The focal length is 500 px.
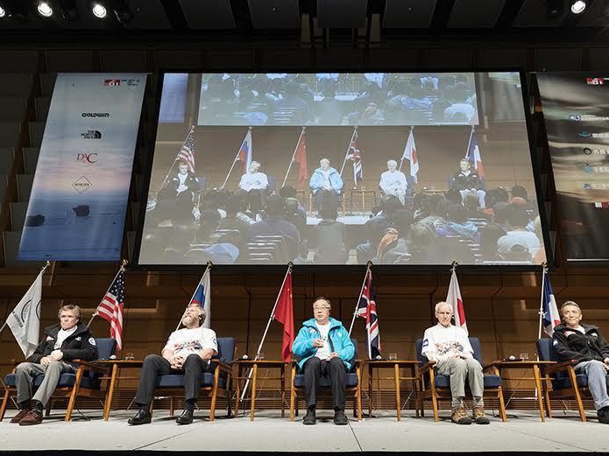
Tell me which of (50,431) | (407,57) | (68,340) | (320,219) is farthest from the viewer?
(407,57)

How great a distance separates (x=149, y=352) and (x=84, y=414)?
178 centimetres

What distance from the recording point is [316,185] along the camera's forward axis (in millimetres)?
6367

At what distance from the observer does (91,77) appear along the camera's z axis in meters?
7.49

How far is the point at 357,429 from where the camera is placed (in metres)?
3.20

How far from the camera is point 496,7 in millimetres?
7565

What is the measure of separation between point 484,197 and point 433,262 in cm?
110

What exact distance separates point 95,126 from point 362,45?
4230 millimetres

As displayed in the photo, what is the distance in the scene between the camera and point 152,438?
262 centimetres

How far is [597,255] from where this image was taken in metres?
5.87

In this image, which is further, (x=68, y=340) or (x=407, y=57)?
(x=407, y=57)

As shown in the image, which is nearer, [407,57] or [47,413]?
[47,413]

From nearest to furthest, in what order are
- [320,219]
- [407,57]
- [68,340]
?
[68,340] < [320,219] < [407,57]

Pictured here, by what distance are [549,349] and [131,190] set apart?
5762 millimetres

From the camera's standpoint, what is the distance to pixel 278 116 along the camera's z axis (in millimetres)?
6836

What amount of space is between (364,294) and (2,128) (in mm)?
6236

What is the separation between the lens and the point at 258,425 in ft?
11.4

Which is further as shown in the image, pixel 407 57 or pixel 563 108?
pixel 407 57

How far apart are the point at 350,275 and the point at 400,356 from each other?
52.9 inches

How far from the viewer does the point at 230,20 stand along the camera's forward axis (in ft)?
26.4

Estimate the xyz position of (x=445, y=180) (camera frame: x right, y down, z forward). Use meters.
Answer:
(1.81, -0.61, 6.30)

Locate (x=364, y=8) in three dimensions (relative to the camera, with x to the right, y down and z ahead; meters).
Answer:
(0.88, -3.24, 7.31)

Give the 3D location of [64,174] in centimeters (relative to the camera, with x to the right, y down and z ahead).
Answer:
(-315, -70, 673)
